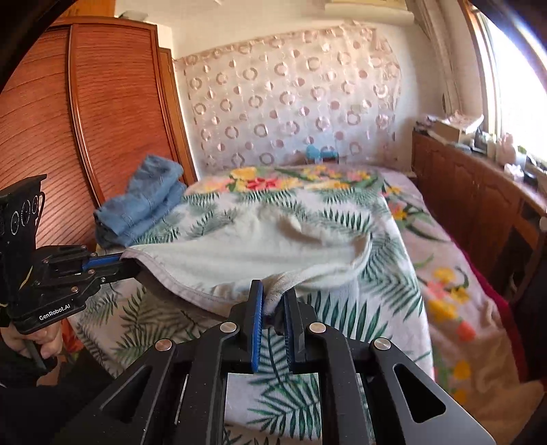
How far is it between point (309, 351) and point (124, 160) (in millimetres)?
1213

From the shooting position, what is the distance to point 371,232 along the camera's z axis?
0.34 metres

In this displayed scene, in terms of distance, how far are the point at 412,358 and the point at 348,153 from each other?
206.1 cm

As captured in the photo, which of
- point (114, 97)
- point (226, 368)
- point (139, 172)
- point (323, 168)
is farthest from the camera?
point (323, 168)

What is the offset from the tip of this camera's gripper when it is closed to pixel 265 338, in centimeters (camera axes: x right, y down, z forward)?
(-0.7, 7.4, 7.9)

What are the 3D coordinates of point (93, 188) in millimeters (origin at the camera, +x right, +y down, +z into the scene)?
(-821, -213, 711)

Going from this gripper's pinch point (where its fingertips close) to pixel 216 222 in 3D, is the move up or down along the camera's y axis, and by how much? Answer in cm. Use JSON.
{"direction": "up", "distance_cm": 6.1}

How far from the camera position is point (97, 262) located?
0.14 metres

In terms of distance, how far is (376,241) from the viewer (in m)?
0.32

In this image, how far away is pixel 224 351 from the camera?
0.07m

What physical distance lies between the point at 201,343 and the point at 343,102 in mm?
2139

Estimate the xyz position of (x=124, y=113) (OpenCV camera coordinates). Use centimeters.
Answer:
(-79.5, -65.3, 81.0)

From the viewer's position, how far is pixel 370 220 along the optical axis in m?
0.36

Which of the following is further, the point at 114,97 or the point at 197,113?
the point at 197,113

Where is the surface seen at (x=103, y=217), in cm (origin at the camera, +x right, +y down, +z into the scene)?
(-37.2, -3.8, 36.3)

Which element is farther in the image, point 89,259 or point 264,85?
point 264,85

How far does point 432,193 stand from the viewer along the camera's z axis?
1.40m

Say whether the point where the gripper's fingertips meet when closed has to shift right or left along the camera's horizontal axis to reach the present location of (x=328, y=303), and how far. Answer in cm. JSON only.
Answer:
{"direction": "right", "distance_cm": 6.6}

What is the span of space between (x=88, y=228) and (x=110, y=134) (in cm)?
48.1

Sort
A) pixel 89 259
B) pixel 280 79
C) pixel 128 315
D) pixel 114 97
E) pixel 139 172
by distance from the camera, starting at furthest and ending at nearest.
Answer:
pixel 280 79 > pixel 114 97 > pixel 139 172 > pixel 128 315 > pixel 89 259

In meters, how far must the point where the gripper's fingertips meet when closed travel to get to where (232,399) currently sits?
0.13

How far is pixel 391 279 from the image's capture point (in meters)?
0.25

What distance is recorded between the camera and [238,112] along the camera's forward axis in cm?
190.7

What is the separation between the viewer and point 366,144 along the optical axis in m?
1.79

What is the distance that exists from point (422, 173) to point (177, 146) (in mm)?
2052

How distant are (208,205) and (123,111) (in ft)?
3.02

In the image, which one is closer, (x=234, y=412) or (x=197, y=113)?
(x=234, y=412)
